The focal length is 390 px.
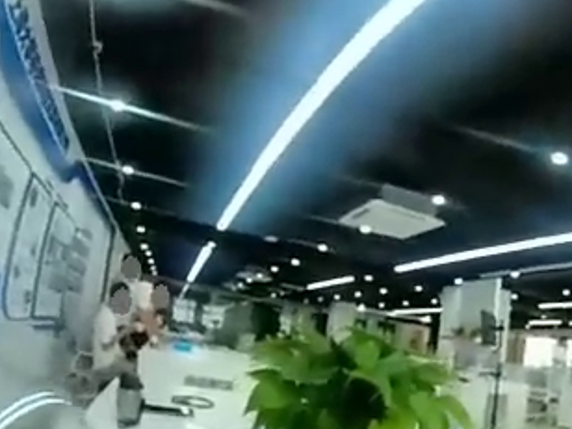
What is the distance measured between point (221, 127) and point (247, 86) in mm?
652

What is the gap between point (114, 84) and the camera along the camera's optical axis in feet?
10.902

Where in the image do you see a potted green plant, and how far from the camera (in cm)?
(348, 396), 52.0 cm

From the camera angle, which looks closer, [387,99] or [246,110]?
[387,99]

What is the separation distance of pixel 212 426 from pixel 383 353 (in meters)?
0.702

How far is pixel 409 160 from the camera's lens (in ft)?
10.962

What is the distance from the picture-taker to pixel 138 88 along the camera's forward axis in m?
3.340

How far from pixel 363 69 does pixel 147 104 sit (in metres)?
2.058

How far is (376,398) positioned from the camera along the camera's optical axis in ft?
1.647

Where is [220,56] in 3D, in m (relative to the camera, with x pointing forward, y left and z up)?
(2.809, 0.556, 1.196)

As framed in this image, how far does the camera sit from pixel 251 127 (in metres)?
3.487

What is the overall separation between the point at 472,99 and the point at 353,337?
96.49 inches

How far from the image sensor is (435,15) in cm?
201.0

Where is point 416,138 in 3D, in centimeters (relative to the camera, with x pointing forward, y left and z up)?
(306.5, -102.6, 64.8)

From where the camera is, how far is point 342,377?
53.6 cm

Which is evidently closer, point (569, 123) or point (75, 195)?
point (569, 123)

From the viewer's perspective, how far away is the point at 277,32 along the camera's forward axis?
2479 millimetres

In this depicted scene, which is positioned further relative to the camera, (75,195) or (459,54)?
(75,195)
